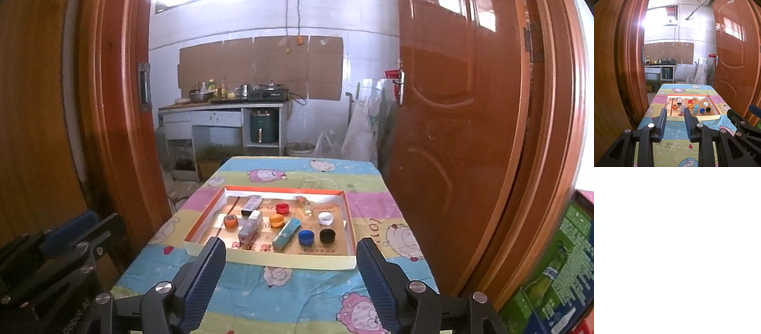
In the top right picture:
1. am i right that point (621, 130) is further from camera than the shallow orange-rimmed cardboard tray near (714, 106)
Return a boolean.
false
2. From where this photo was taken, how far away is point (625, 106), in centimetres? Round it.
Around 28 cm.
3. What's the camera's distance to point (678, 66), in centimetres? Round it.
The depth is 226 cm.
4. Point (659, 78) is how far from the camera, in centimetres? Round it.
It's roughly 218 cm from the lens.
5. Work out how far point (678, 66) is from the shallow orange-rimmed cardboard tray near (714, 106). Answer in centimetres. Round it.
About 195 cm, straight-line.
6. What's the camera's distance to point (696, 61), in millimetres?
Somewhere near 2264 mm.
